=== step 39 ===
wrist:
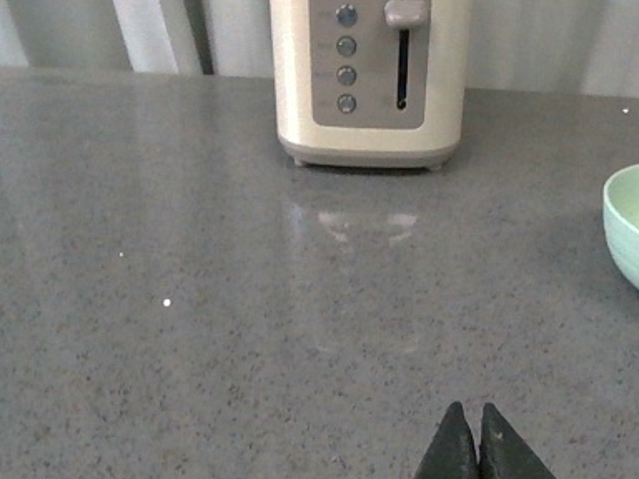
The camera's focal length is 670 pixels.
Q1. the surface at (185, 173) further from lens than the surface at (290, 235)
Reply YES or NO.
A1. YES

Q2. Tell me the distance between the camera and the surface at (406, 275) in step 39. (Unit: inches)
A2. The camera is 16.5 in from the surface at (406, 275) in step 39.

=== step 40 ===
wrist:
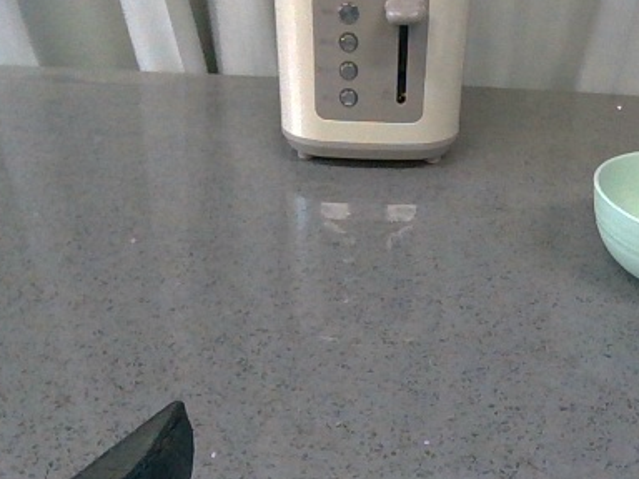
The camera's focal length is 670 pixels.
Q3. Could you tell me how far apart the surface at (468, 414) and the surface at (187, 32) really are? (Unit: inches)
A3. I'd say 25.0 in.

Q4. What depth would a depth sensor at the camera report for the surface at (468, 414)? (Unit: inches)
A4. It's roughly 12.1 in from the lens.

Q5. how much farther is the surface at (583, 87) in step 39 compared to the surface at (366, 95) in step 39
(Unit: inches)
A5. Around 9.5 in deeper.

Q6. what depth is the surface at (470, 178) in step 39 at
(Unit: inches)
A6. I'd say 21.5 in.

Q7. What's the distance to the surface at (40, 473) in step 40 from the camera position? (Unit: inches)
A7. Roughly 11.3 in from the viewpoint.

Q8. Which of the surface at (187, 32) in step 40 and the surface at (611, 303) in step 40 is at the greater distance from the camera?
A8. The surface at (187, 32) in step 40 is further.

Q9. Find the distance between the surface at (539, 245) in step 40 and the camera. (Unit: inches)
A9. Around 17.8 in.

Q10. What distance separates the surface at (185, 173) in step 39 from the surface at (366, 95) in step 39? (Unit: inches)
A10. About 6.3 in, straight-line.

